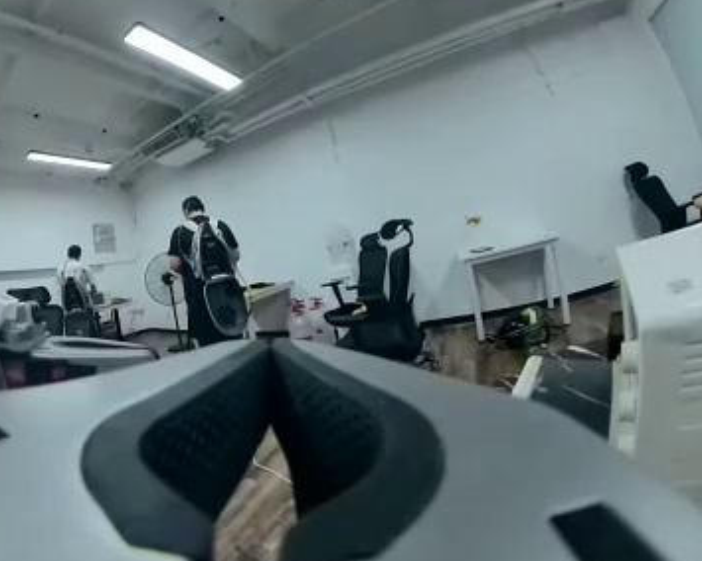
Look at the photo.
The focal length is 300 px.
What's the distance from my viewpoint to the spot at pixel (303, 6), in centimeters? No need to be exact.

233 cm

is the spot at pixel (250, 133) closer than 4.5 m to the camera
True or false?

true

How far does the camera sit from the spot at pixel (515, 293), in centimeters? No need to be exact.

307 cm

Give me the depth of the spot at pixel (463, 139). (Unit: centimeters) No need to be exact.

291 cm

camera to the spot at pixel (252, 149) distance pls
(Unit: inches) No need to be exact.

143 in

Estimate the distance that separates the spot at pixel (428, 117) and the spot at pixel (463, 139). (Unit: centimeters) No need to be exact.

45 cm

